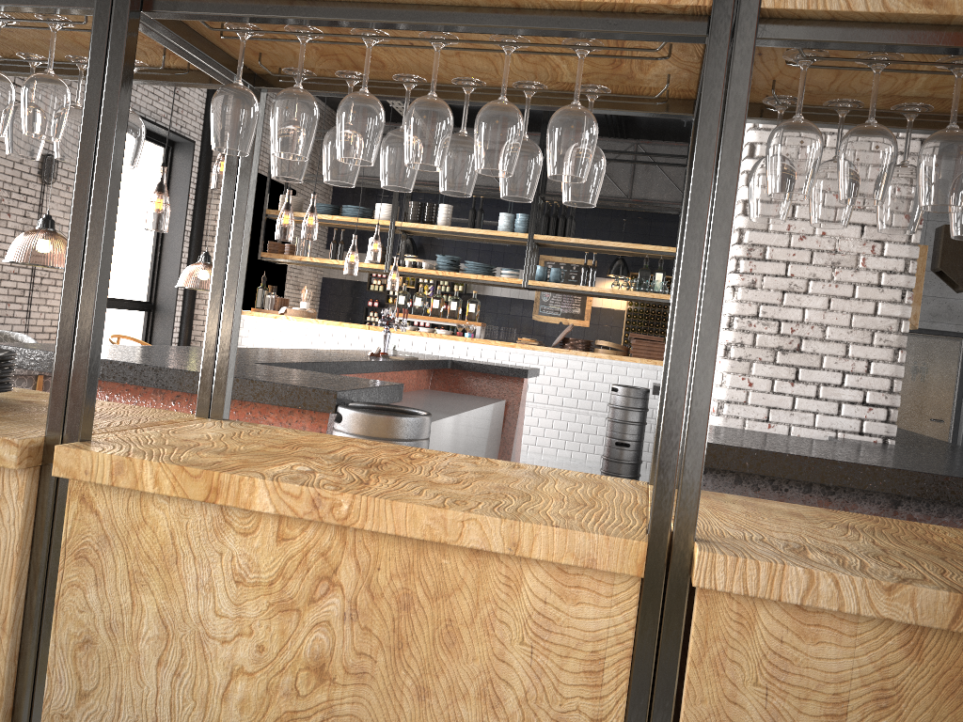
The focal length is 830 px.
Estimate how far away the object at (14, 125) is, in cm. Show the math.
Endpoints: (24, 52), (24, 158)
Actual size ~ 28.2 cm
Size in the image = 158 - 52 = 106 px
Distance from the camera = focal length * actual size / size in the image = 830 * 28.2 / 106 = 220.8 cm
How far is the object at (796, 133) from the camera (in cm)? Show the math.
Endpoints: (800, 49), (787, 203)
Actual size ~ 29.0 cm
Size in the image = sqrt((800 - 787)**2 + (203 - 49)**2) = 155 px
Distance from the camera = focal length * actual size / size in the image = 830 * 29.0 / 155 = 155.3 cm
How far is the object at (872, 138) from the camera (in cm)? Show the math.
Endpoints: (875, 53), (867, 195)
Actual size ~ 26.3 cm
Size in the image = sqrt((875 - 867)**2 + (195 - 53)**2) = 142 px
Distance from the camera = focal length * actual size / size in the image = 830 * 26.3 / 142 = 153.7 cm
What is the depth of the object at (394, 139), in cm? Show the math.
Endpoints: (406, 73), (396, 192)
Actual size ~ 28.8 cm
Size in the image = sqrt((406 - 396)**2 + (192 - 73)**2) = 119 px
Distance from the camera = focal length * actual size / size in the image = 830 * 28.8 / 119 = 200.9 cm
